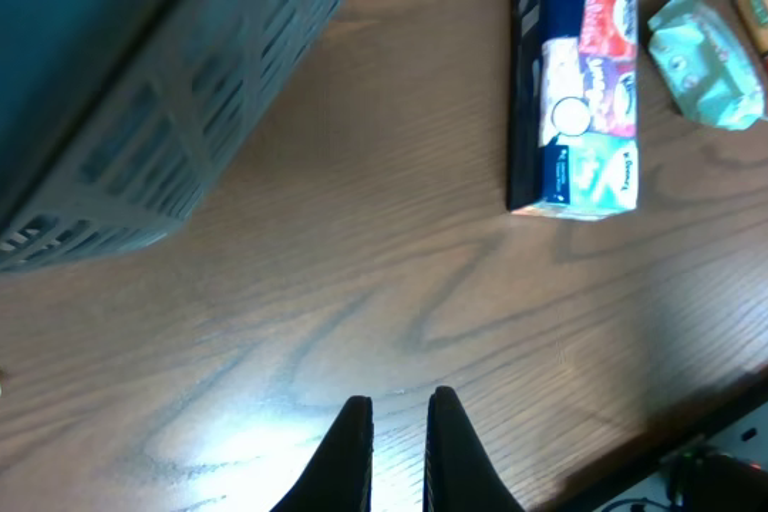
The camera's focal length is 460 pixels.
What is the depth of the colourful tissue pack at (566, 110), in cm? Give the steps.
Actual size ≈ 8.2 cm
Edges: (514, 110), (636, 110)
Size in pixels = 636 - 514 = 122 px
Depth = focal length × actual size / size in pixels = 460 × 8.2 / 122 = 30.9 cm
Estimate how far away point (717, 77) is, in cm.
35.6
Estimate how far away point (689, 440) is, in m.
0.354
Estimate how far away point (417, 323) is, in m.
0.333
